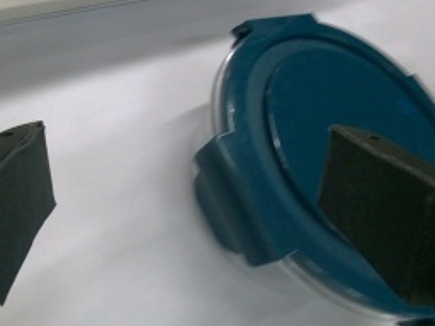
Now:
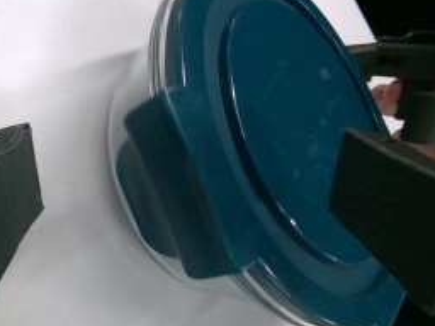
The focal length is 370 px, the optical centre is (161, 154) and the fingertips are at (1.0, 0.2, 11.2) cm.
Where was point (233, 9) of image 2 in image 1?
[275, 63]
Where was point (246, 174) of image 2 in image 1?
[292, 191]
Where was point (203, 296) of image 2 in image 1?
[288, 296]
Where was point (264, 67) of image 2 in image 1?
[306, 107]
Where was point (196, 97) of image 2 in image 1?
[241, 137]
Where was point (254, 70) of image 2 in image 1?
[296, 111]
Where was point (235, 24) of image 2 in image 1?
[277, 75]
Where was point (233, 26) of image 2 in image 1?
[275, 76]
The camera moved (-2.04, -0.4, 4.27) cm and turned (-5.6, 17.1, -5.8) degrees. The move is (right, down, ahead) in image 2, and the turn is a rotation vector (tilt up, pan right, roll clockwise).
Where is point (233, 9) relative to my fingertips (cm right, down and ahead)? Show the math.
In image 1: (275, 63)
Lens distortion: small
With the camera's turn undone = (275, 63) rotated by (5.6, -17.1, 5.8) degrees = (173, 35)
Disparity in x = 173 − 233 = -60 px
Pixels from centre = 173 − 161 = 12 px
Depth = (focal length × move right − pixels from centre × move ahead) / disparity = (370 × (-2.04) − 12 × 4.27) / (-60) = (-754.8 − 51.24) / (-60) = -806.04 / (-60) = 13.4 cm
Right of the camera = (x − centre x) × depth / focal length = (233 − 161) × 13.4 / 370 = 2.6 cm
Down from the camera = (y − centre y) × depth / focal length = (9 − 154) × 13.4 / 370 = -5.3 cm
From the fingertips = (right, down, depth) − fingertips = (2.6, -5.3, 13.4) − (1.0, 0.2, 11.2) = (1.6, -5.5, 2.2) cm
Between the fingers? no
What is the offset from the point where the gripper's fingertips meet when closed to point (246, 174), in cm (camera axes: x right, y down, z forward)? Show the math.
In image 1: (292, 191)
Lens distortion: small
With the camera's turn undone = (292, 191) rotated by (5.6, -17.1, 5.8) degrees = (174, 160)
Disparity in x = 174 − 246 = -72 px
Pixels from centre = 174 − 161 = 13 px
Depth = (focal length × move right − pixels from centre × move ahead) / disparity = (370 × (-2.04) − 13 × 4.27) / (-72) = (-754.8 − 55.51) / (-72) = -810.31 / (-72) = 11.3 cm
Right of the camera = (x − centre x) × depth / focal length = (246 − 161) × 11.3 / 370 = 2.6 cm
Down from the camera = (y − centre y) × depth / focal length = (174 − 154) × 11.3 / 370 = 0.6 cm
From the fingertips = (right, down, depth) − fingertips = (2.6, 0.6, 11.3) − (1.0, 0.2, 11.2) = (1.6, 0.4, 0.1) cm
Between the fingers? yes
